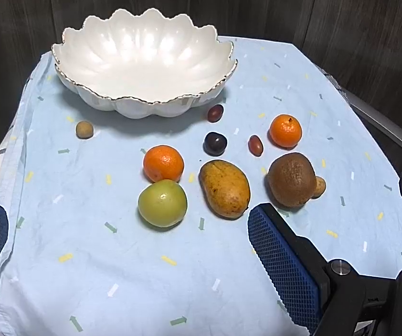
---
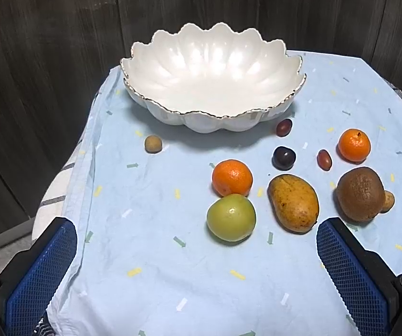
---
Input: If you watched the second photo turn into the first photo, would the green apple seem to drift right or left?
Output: left
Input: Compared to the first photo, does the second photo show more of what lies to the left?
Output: yes
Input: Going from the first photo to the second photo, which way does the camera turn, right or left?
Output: left
